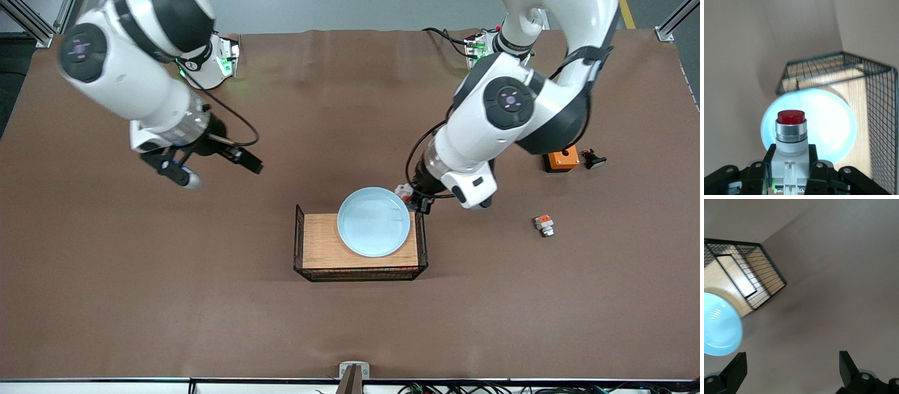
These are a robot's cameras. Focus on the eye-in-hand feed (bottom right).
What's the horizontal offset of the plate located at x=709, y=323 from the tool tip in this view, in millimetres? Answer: Left by 241 millimetres
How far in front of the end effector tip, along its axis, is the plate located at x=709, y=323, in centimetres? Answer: 25.7 centimetres
